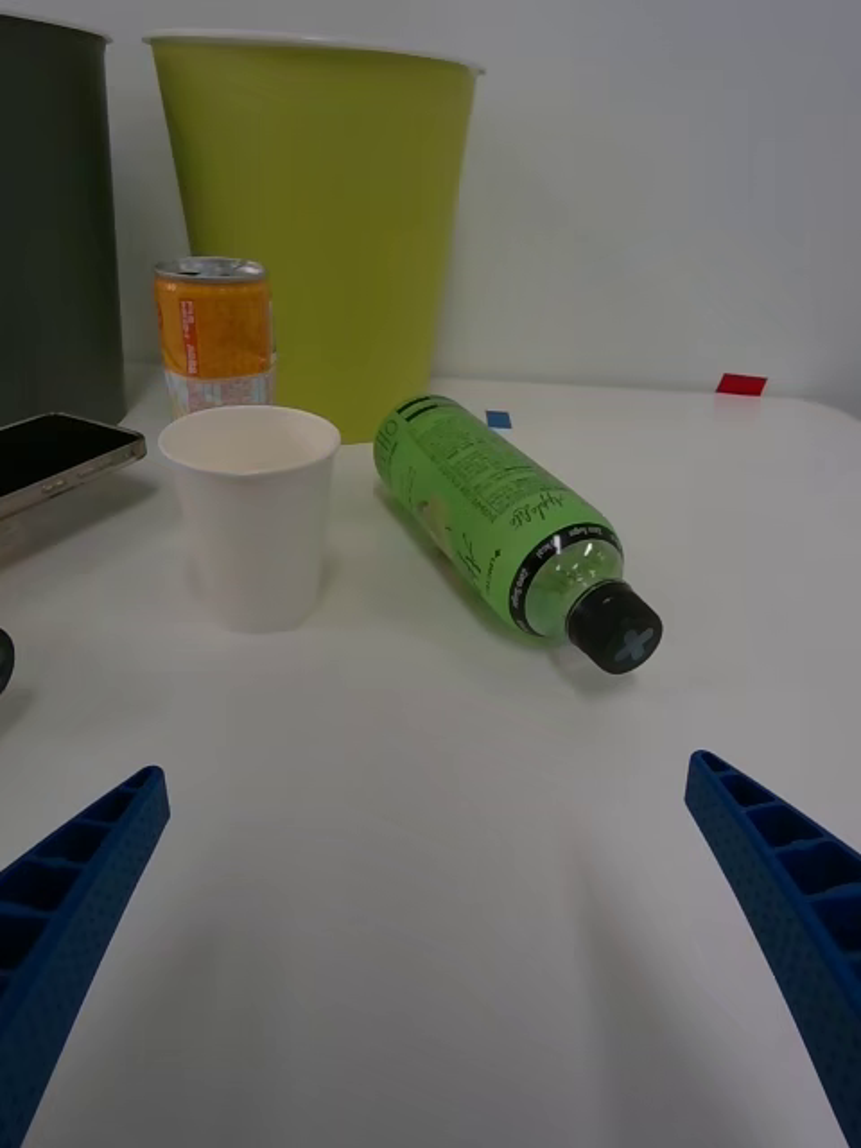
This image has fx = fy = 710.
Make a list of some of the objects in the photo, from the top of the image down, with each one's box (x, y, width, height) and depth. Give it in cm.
- dark gray bin: [0, 14, 126, 409], 42.4 cm
- yellow-green bin: [147, 30, 334, 411], 38.9 cm
- orange can: [154, 257, 120, 159], 31.2 cm
- green bottle: [375, 395, 287, 279], 28.3 cm
- white paper cup: [158, 405, 183, 228], 25.9 cm
- smartphone: [0, 413, 145, 105], 35.3 cm
- black round object: [567, 581, 97, 93], 26.5 cm

